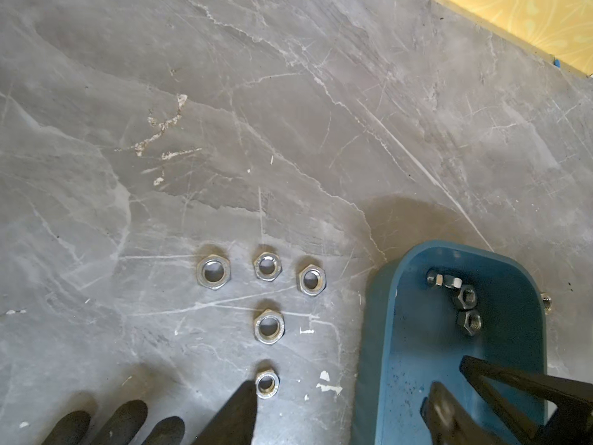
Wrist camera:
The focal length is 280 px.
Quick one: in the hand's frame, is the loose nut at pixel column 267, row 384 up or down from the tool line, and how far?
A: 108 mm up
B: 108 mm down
B
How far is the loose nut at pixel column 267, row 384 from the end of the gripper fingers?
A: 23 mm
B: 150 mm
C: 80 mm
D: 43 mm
B
